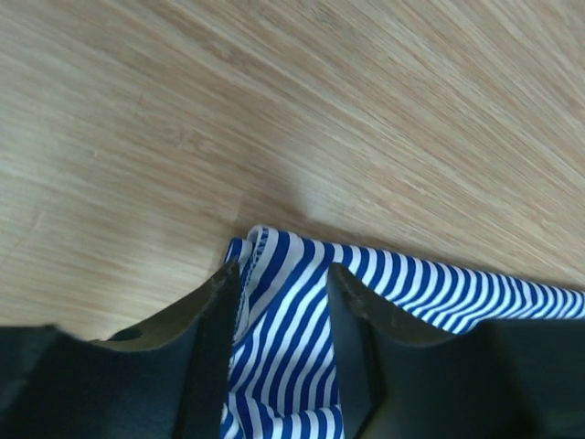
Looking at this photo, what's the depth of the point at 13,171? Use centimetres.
That's 12.3 centimetres.
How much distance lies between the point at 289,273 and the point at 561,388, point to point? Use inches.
Roughly 5.1 inches in a straight line.
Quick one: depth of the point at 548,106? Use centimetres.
Close to 16.6 centimetres.
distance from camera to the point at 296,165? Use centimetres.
Approximately 14.8 centimetres.
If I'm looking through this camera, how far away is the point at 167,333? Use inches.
It's roughly 2.8 inches from the lens.
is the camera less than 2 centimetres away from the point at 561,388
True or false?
false
